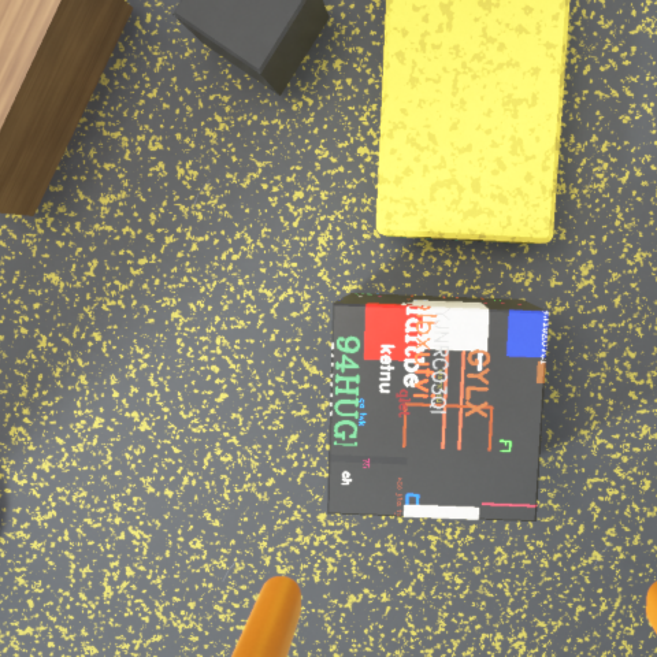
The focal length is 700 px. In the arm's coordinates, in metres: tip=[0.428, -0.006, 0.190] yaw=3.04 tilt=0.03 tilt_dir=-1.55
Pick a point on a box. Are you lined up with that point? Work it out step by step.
Box: pixel (435, 407)
Where the gripper would land: (448, 430)
Offset right in the picture ≈ -0.005 m
Offset up in the picture ≈ 0.009 m
Picture right, in the arm's axes = (cos(yaw), sin(yaw)) = (cos(3.04), sin(3.04)) = (-0.995, 0.101)
Picture up, in the arm's axes = (-sin(yaw), cos(yaw)) = (-0.101, -0.995)
Move = offset right * picture right + offset up * picture up = -0.005 * (-0.995, 0.101) + 0.009 * (-0.101, -0.995) = (0.004, -0.009) m
Target = tip + move = (0.428, -0.006) + (0.004, -0.009) = (0.432, -0.015) m
Distance to move = sqrt(0.004^2 + (-0.009)^2) = 0.010 m
Lined up (within 0.02 m)? 0.010 < 0.02, so yes
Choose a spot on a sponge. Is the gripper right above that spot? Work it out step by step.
Sponge: pixel (471, 119)
Where the gripper would land: (448, 430)
Offset right in the picture ≈ 0.009 m
Offset up in the picture ≈ 0.111 m
Picture right, in the arm's axes = (cos(yaw), sin(yaw)) = (cos(3.04), sin(3.04)) = (-0.995, 0.101)
Picture up, in the arm's axes = (-sin(yaw), cos(yaw)) = (-0.101, -0.995)
Move = offset right * picture right + offset up * picture up = 0.009 * (-0.995, 0.101) + 0.111 * (-0.101, -0.995) = (-0.020, -0.110) m
Target = tip + move = (0.428, -0.006) + (-0.020, -0.110) = (0.408, -0.116) m
Distance to move = sqrt((-0.020)^2 + (-0.110)^2) = 0.112 m
Lined up (within 0.02 m)? 0.112 >= 0.02, so no
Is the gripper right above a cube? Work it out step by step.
Cube: pixel (258, 33)
Where the gripper would land: (448, 430)
Offset right in the picture ≈ -0.070 m
Offset up in the picture ≈ 0.141 m
Picture right, in the arm's axes = (cos(yaw), sin(yaw)) = (cos(3.04), sin(3.04)) = (-0.995, 0.101)
Picture up, in the arm's axes = (-sin(yaw), cos(yaw)) = (-0.101, -0.995)
Move = offset right * picture right + offset up * picture up = -0.070 * (-0.995, 0.101) + 0.141 * (-0.101, -0.995) = (0.055, -0.147) m
Target = tip + move = (0.428, -0.006) + (0.055, -0.147) = (0.483, -0.153) m
Distance to move = sqrt(0.055^2 + (-0.147)^2) = 0.157 m
Lined up (within 0.02 m)? 0.157 >= 0.02, so no
